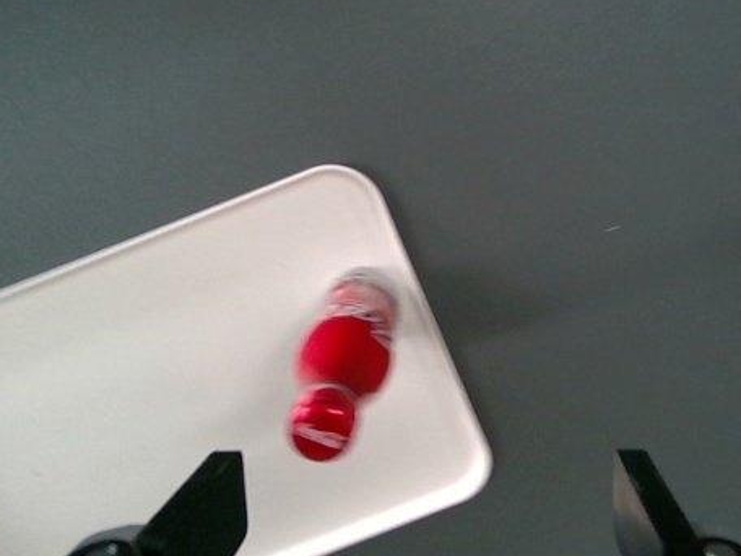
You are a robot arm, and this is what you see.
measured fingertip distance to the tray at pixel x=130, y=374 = 35.6 cm
